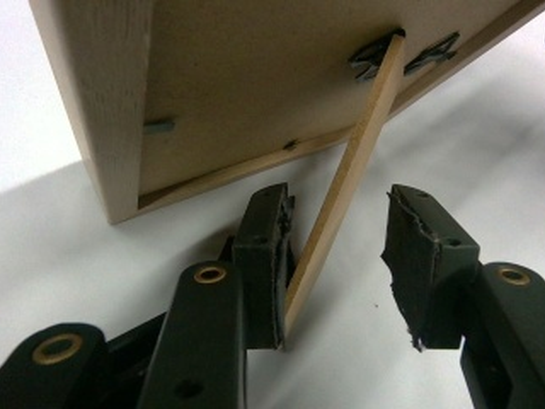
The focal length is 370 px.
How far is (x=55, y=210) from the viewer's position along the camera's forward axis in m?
0.131

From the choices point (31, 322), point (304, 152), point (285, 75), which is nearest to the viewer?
point (285, 75)

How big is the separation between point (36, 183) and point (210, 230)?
2.43 inches

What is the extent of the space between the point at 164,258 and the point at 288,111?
0.212ft

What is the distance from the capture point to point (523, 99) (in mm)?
220

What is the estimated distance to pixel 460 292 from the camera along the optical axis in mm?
67

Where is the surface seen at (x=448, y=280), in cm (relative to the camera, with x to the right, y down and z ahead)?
(3.3, 1.4, 6.7)

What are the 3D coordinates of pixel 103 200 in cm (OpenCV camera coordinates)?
(-4.3, -0.1, 9.7)

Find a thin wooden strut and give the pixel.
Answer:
(344, 179)

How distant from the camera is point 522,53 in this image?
253mm

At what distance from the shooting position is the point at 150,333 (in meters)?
0.066

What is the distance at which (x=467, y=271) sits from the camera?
6.5cm

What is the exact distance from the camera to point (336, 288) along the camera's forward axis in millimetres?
131

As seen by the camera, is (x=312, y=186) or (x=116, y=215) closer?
(x=116, y=215)

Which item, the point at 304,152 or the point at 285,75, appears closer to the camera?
the point at 285,75

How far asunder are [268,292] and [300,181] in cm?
8.9

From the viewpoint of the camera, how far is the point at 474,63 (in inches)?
9.15

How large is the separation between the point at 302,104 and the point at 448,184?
10.3 centimetres
